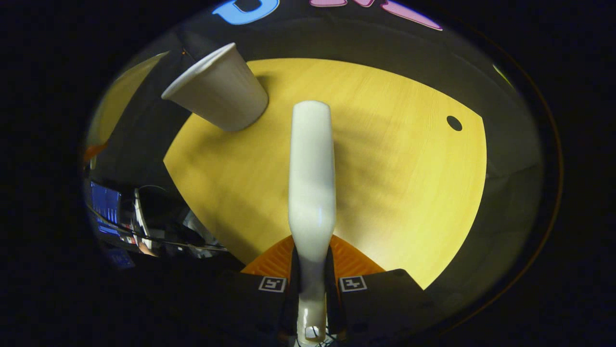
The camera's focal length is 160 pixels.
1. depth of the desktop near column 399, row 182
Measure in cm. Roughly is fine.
20 cm
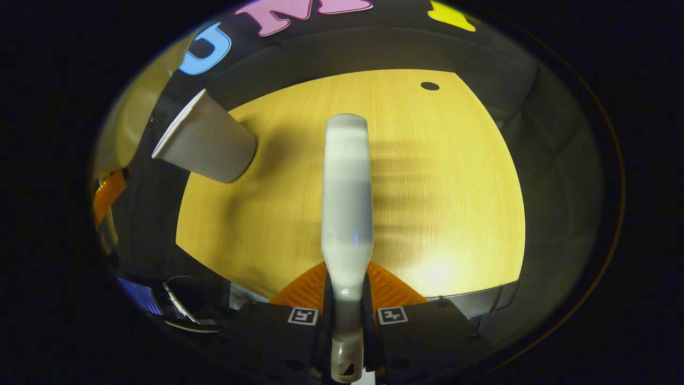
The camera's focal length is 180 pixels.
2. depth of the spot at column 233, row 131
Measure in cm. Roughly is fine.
31 cm
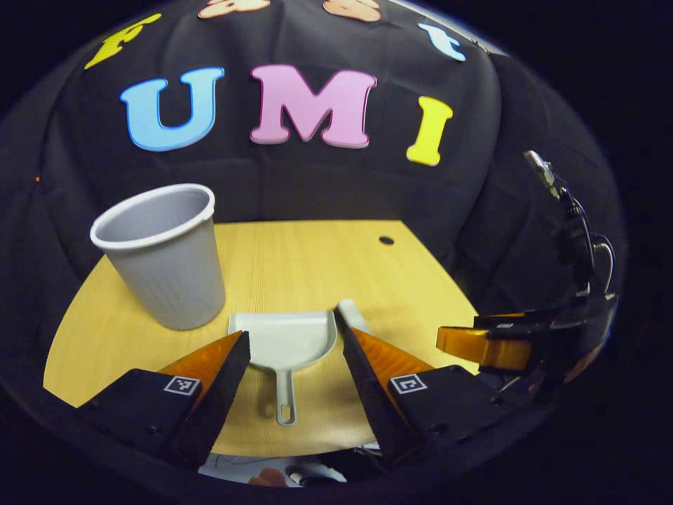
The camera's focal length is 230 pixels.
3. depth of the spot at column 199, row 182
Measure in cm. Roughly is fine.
44 cm
